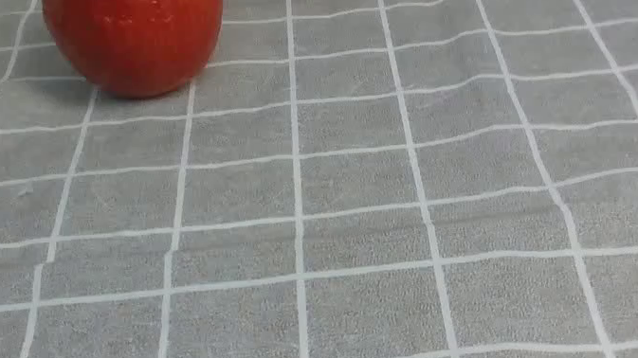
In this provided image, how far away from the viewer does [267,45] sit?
437 mm

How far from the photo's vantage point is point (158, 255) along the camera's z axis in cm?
32.2

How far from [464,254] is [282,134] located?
108mm

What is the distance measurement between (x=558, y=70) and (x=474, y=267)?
0.437ft

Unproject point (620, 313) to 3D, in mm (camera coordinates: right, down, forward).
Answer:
(97, 44, 280)

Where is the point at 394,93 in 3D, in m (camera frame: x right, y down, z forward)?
(0.034, -0.038, 0.393)

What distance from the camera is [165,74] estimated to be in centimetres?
39.0

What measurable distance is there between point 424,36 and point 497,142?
0.093 meters

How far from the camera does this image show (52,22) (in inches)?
15.09

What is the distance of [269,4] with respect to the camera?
18.49 inches

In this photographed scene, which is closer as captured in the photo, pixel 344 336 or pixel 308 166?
pixel 344 336

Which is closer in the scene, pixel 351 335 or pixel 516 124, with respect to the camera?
pixel 351 335

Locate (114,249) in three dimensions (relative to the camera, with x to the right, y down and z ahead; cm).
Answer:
(-7.9, 2.7, 32.6)

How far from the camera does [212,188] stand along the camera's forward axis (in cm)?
35.0

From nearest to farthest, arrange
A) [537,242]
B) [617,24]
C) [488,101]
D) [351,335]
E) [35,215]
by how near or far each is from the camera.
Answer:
[351,335] < [537,242] < [35,215] < [488,101] < [617,24]

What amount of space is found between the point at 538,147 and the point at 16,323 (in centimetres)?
21.3

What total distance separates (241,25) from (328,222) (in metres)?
0.166

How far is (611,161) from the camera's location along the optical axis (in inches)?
13.43

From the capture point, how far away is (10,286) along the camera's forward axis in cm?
31.5

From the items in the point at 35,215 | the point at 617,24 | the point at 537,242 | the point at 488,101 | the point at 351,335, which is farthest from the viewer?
the point at 617,24

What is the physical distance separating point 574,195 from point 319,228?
3.78 inches

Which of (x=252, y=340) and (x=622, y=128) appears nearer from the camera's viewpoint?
(x=252, y=340)

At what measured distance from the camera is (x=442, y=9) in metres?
0.448
